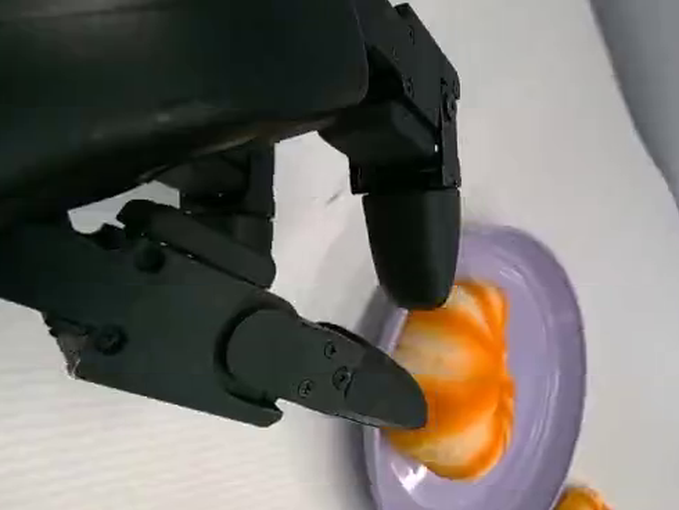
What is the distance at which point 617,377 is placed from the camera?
458 mm

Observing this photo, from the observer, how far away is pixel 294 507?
0.259 metres

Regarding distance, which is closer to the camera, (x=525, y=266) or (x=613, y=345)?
(x=525, y=266)

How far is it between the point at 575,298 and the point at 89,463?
299 mm

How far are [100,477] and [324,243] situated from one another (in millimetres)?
133

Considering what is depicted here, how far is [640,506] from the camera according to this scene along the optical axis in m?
0.493

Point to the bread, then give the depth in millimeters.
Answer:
(463, 372), 261 millimeters

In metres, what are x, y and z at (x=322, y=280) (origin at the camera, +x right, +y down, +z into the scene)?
(-0.008, 0.012, 0.266)

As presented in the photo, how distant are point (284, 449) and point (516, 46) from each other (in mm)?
301

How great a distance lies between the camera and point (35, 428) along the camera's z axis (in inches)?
7.63

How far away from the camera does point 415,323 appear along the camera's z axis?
26.4 centimetres

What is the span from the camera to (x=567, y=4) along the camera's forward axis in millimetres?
416

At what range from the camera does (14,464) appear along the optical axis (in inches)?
7.51

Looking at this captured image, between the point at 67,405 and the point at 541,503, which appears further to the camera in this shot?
the point at 541,503

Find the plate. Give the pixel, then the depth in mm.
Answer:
(548, 324), 371 mm

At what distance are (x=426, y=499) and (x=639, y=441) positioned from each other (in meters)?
0.298

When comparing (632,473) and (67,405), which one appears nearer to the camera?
(67,405)

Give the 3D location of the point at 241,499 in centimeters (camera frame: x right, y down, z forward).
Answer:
(-4.2, 10.7, 24.3)

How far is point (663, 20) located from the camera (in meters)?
0.456
